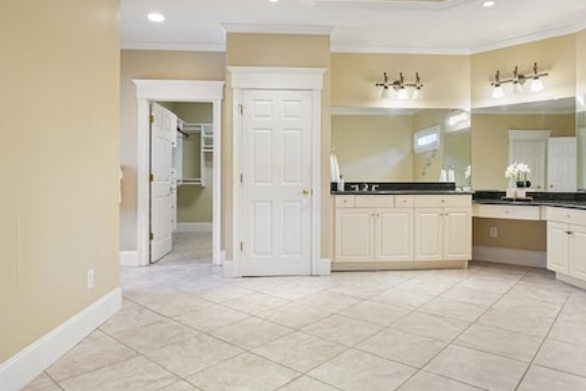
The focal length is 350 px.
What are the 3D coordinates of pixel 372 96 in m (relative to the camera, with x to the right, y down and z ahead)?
(1.04, -1.29, 4.53)

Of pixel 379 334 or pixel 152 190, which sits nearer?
pixel 379 334

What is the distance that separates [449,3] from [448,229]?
7.93ft

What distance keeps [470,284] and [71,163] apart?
12.0 ft

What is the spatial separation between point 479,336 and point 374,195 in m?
1.91

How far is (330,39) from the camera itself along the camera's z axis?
413cm

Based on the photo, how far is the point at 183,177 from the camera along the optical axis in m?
7.25

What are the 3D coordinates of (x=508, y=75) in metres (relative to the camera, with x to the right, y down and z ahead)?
(2.69, -1.51, 4.31)

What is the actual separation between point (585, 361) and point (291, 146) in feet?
9.58

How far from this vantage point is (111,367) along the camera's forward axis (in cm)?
205

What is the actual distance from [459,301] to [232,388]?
2.20 metres

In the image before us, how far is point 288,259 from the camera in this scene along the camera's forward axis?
3941mm

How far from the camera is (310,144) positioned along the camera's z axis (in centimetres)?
388

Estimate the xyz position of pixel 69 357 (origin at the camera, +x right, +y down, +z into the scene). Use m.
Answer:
(-1.32, 0.95, 2.15)

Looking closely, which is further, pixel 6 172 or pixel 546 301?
pixel 546 301

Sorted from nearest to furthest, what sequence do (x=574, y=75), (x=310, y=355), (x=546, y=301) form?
(x=310, y=355), (x=546, y=301), (x=574, y=75)

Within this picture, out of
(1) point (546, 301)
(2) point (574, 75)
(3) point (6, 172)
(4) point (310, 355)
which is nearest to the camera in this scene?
(3) point (6, 172)

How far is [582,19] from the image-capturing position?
12.2 ft

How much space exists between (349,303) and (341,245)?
1.04 metres

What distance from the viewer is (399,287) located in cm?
353

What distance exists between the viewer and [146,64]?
14.3 feet

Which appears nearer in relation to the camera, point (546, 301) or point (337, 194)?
point (546, 301)

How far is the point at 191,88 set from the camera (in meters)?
4.33
